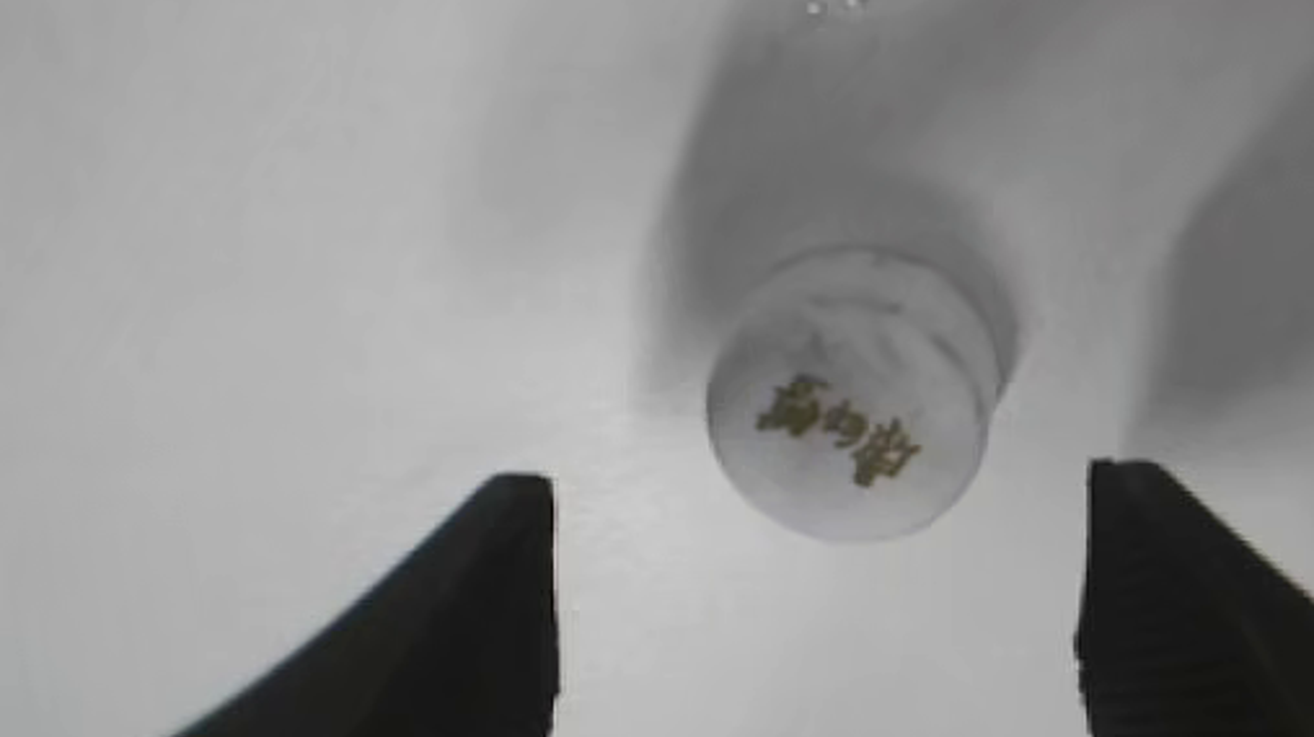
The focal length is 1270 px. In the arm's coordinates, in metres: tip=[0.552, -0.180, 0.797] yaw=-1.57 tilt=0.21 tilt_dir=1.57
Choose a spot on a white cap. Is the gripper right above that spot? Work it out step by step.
White cap: pixel (854, 389)
Going straight down, the gripper lands at: (839, 505)
Offset right in the picture: about 0.001 m
Offset up in the picture: about 0.013 m
Picture right, in the arm's axes = (cos(yaw), sin(yaw)) = (cos(-1.57), sin(-1.57)) = (0.001, -1.000)
Picture up, in the arm's axes = (-sin(yaw), cos(yaw)) = (1.000, 0.001)
Move = offset right * picture right + offset up * picture up = 0.001 * (0.001, -1.000) + 0.013 * (1.000, 0.001) = (0.013, -0.001) m
Target = tip + move = (0.552, -0.180) + (0.013, -0.001) = (0.565, -0.181) m
Length of the move = sqrt(0.013^2 + (-0.001)^2) = 0.013 m
Lined up (within 0.02 m)? 0.013 < 0.02, so yes
